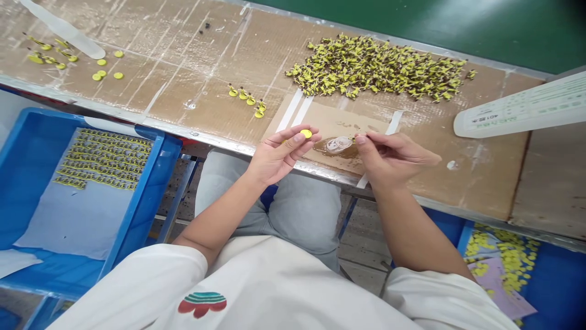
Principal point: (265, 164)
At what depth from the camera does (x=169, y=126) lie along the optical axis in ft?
0.96

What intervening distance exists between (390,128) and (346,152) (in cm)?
10.8

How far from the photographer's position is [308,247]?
13.02 inches

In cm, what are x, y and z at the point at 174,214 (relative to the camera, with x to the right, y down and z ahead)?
(-32.5, 23.7, 51.3)

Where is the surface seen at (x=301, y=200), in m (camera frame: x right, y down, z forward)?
(0.085, 0.112, 0.336)

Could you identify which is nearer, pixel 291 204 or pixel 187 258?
pixel 187 258

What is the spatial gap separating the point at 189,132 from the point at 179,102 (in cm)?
8.8

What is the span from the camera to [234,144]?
28.7 cm

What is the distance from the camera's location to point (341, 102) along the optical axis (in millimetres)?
295

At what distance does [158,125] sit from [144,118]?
0.03 meters

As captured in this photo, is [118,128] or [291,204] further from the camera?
[118,128]

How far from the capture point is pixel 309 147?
20.7cm

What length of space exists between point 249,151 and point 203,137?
0.10 meters

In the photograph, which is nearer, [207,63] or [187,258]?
[187,258]

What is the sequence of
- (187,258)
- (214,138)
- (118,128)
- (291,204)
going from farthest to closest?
(118,128) > (291,204) > (214,138) > (187,258)

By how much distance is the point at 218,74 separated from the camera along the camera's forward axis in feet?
0.99

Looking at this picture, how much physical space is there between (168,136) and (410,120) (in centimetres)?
61.1

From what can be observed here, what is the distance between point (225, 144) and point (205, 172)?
144mm

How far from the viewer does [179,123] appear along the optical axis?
293 mm

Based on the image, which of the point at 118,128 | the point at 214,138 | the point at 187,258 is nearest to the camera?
the point at 187,258

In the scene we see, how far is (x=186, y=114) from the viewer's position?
293 millimetres

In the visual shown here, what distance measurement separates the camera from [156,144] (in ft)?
1.31

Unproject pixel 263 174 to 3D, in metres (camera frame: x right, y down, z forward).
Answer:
(-0.004, 0.022, 0.229)
